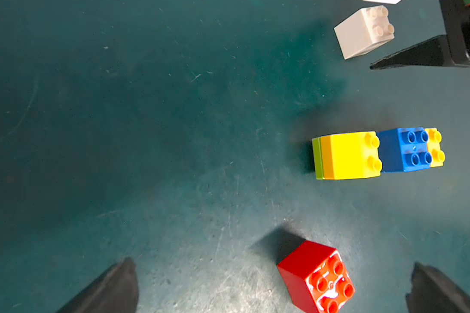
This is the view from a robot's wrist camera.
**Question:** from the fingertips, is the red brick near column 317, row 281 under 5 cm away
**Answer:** nope

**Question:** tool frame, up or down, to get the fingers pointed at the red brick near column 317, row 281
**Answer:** down

